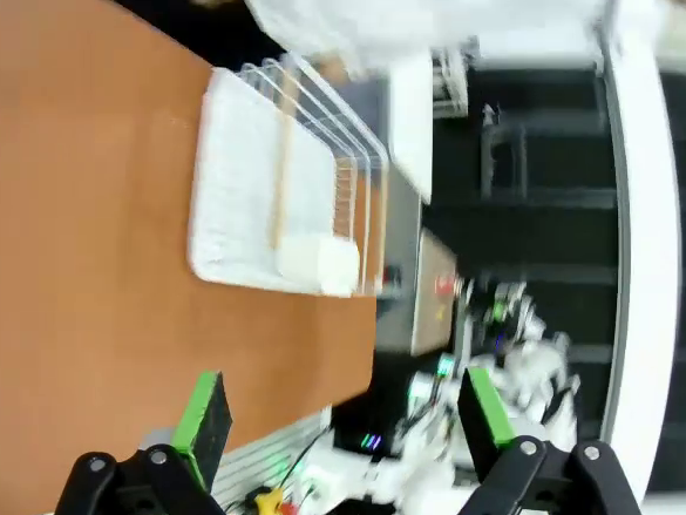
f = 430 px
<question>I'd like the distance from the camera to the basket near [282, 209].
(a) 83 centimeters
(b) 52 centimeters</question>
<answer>b</answer>
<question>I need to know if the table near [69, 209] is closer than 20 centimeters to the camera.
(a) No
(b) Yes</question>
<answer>a</answer>
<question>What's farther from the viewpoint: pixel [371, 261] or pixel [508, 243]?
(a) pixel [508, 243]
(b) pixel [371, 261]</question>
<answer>a</answer>
